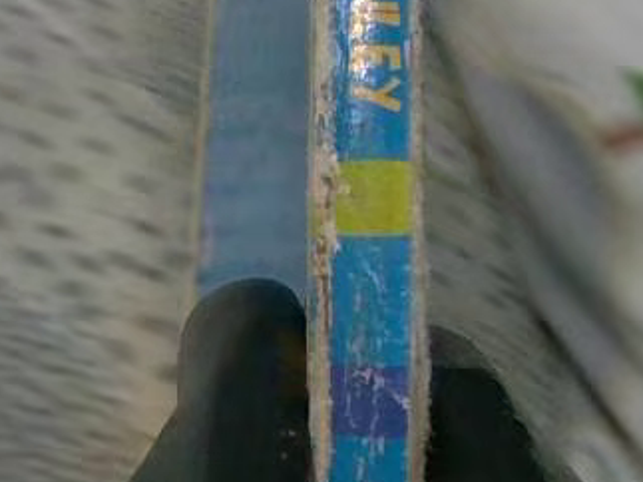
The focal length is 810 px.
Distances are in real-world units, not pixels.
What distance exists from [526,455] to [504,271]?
0.246 meters

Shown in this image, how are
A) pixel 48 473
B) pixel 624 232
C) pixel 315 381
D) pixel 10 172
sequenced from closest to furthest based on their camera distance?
pixel 315 381 < pixel 48 473 < pixel 10 172 < pixel 624 232

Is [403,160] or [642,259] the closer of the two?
[403,160]

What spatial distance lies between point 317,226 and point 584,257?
0.237 metres

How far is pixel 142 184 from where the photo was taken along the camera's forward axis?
25.0 cm

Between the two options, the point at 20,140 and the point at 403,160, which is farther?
the point at 20,140

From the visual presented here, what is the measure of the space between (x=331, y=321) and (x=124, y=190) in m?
0.194

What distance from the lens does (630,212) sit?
0.268 m

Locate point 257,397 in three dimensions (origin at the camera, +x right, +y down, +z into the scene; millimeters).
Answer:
(-6, 13, 68)

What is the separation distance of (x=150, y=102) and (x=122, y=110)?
12 mm

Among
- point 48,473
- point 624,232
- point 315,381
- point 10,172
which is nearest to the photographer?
point 315,381

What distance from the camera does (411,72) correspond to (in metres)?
0.069

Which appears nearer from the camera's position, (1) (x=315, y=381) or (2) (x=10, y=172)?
(1) (x=315, y=381)

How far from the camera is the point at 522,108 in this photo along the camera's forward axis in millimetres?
323

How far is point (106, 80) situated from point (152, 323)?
9.6 cm

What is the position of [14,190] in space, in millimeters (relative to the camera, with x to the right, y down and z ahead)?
(-88, -15, 230)

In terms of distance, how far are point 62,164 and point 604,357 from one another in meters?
0.188

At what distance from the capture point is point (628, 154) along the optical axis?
26.9cm

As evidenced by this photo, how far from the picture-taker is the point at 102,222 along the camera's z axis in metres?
0.235

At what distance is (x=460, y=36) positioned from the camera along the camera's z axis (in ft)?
1.197

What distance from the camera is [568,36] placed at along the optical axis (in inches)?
11.64

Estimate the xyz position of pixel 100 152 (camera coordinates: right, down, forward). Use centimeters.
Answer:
(-6.9, -2.8, 25.1)

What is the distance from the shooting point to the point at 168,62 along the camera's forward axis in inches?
11.50
